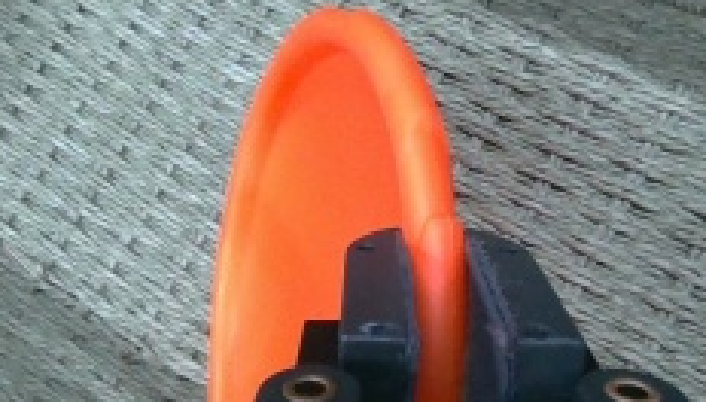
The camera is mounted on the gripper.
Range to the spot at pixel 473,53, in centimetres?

23.5

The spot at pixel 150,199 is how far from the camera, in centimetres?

25.2

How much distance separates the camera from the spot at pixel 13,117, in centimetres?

27.8

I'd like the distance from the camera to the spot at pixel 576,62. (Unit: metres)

0.225

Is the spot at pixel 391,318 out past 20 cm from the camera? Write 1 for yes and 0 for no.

0

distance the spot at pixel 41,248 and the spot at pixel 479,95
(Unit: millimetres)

175

